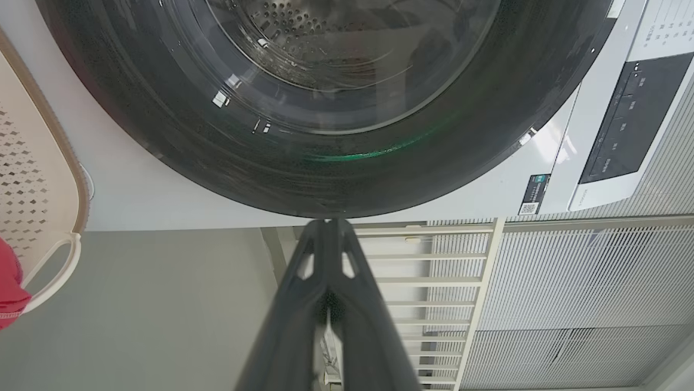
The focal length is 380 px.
The basket near 1,131 lies at roughly 37.4 cm from the camera.
Pixel 657,207 has a depth from the camera of 168.7 cm.
The picture puts pixel 482,207 at a depth of 43.7 cm.
The depth of pixel 158,162 is 41.3 cm.
From where the picture was taken, pixel 5,63 is about 33.6 cm away.
